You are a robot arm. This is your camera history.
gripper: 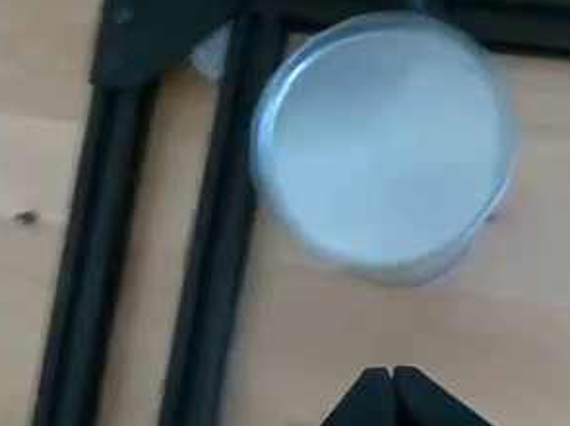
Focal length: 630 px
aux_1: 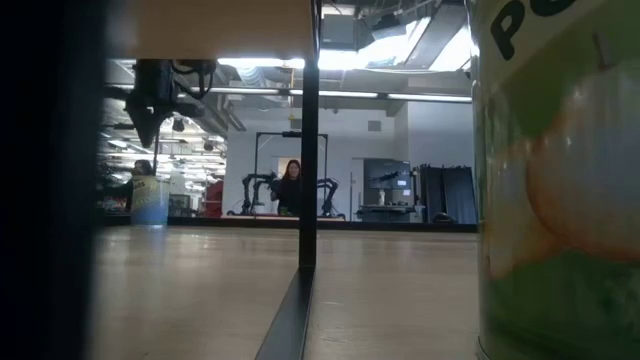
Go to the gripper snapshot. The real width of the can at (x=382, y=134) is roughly 7.1 centimetres.
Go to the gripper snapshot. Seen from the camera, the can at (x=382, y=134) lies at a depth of 16.9 centimetres.
